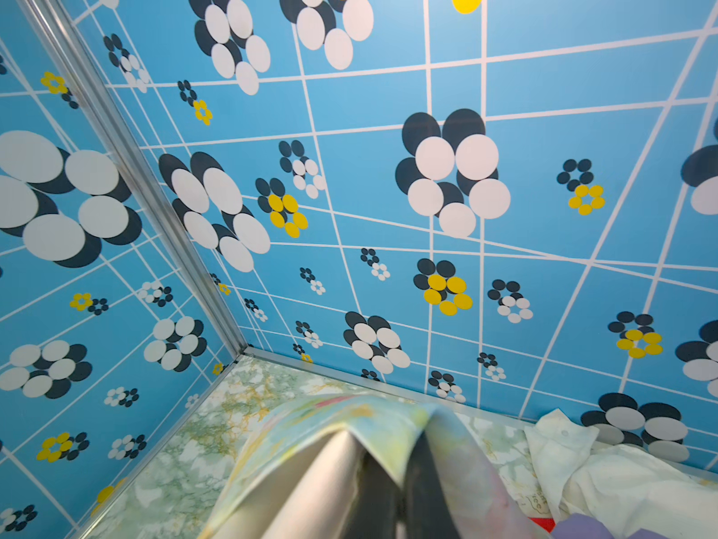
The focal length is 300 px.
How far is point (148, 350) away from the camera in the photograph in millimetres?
749

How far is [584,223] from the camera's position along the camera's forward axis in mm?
347

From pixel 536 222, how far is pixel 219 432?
2.456 ft

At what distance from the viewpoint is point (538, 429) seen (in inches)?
21.31

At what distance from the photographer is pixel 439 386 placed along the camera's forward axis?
659 millimetres

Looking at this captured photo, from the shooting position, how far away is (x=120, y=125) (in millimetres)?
624

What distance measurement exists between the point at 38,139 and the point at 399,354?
732mm

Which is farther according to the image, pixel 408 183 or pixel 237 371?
pixel 237 371

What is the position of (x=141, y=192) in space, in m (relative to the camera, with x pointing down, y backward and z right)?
(-0.153, -0.681, -0.449)

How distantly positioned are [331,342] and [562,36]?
66.8 cm

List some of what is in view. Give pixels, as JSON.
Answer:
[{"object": "fabric", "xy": [360, 419]}]

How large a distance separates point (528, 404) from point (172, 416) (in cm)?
84.5

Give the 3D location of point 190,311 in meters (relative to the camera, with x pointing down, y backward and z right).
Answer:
(0.100, -0.822, -0.421)

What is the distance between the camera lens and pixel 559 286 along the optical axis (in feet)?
1.345

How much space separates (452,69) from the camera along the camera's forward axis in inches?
12.89

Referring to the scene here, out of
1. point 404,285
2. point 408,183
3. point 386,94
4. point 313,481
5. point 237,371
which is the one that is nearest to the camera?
point 313,481

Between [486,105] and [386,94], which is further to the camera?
[386,94]

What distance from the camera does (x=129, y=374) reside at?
2.383 feet
